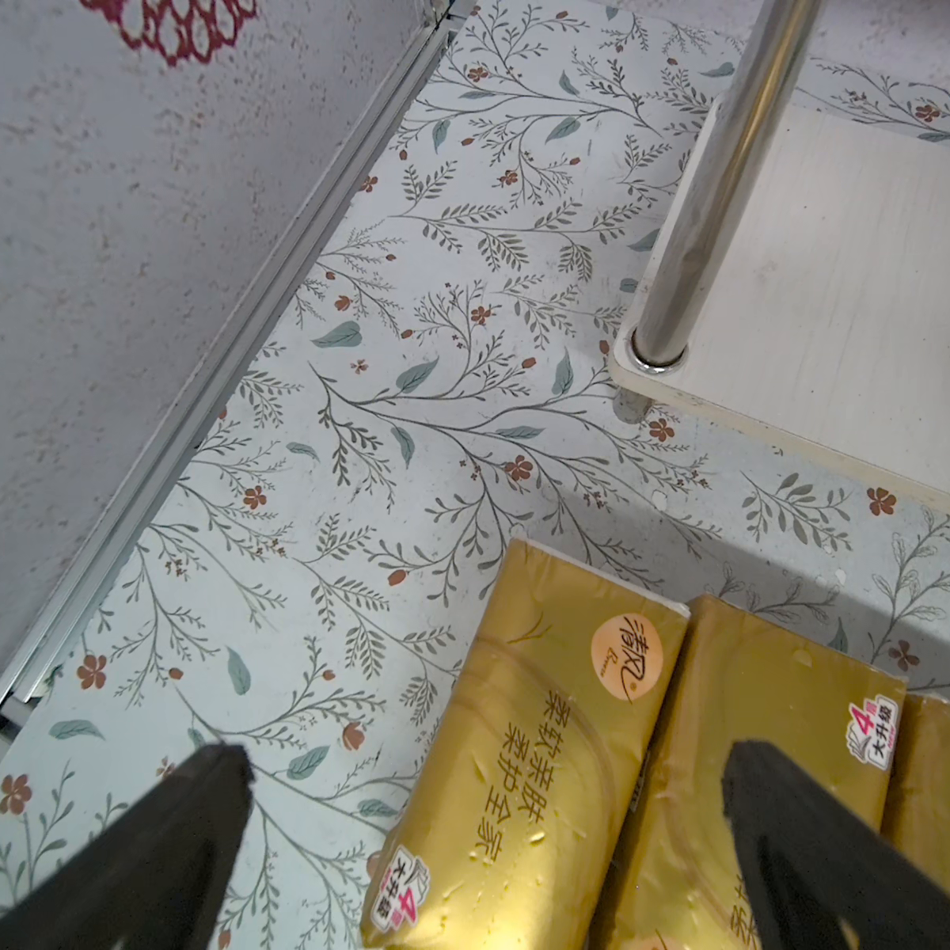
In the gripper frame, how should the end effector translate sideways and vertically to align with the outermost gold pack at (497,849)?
Left by 0.1 centimetres / down by 11.4 centimetres.

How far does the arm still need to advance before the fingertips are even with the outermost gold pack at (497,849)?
Around 5.2 centimetres.

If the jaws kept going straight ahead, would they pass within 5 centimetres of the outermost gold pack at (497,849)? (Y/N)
N.

